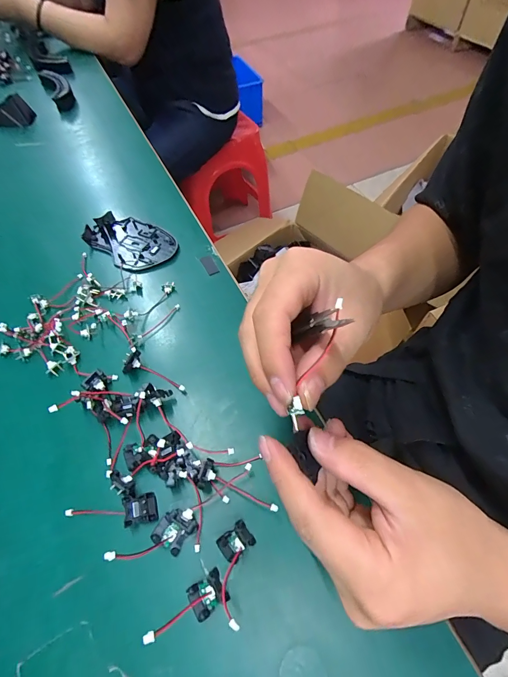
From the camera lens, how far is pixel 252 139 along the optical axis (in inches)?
43.74

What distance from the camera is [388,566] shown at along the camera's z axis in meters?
0.142

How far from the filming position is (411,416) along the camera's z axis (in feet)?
1.143

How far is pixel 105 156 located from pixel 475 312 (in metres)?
0.530

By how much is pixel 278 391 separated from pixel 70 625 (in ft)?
0.720

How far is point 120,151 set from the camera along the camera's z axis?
50.5cm

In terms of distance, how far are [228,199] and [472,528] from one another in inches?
63.70

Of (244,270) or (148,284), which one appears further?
(244,270)

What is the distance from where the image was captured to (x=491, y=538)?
16.3cm

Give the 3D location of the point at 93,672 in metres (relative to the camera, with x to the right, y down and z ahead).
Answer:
(-0.101, 0.210, 0.210)

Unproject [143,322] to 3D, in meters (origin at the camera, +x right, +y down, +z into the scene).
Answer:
(-0.115, -0.017, 0.352)

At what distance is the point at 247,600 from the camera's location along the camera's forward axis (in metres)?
0.229

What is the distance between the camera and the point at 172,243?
41.0cm

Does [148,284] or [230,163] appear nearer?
[148,284]

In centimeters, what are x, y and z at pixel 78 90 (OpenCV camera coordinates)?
(-32.7, -46.2, 62.5)

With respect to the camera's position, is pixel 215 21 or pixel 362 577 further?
pixel 215 21

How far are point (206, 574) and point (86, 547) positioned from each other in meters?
0.091

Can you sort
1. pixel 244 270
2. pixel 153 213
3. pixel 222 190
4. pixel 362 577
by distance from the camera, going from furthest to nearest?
pixel 222 190 → pixel 244 270 → pixel 153 213 → pixel 362 577

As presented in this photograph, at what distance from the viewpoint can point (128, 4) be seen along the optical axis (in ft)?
2.261

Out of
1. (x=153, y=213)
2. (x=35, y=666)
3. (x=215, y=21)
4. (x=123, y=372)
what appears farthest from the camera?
(x=215, y=21)

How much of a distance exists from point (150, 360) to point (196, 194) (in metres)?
0.940

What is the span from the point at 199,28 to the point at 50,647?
1.053 m

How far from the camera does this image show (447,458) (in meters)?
0.314
